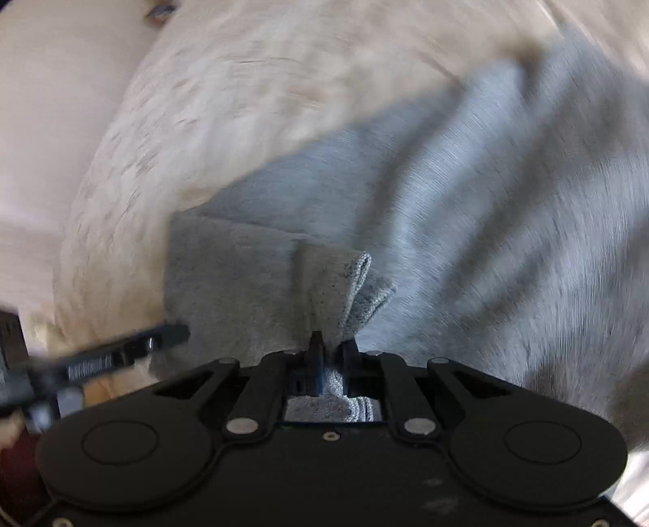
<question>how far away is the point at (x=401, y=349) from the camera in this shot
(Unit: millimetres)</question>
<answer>176</answer>
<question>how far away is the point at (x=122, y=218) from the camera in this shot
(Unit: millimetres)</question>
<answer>479</answer>
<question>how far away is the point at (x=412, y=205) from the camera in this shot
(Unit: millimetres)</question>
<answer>193</answer>
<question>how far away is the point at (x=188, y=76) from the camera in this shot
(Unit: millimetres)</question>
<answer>490</answer>
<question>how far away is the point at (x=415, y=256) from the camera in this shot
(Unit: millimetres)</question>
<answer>187</answer>
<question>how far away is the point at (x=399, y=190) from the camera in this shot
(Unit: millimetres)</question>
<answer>201</answer>
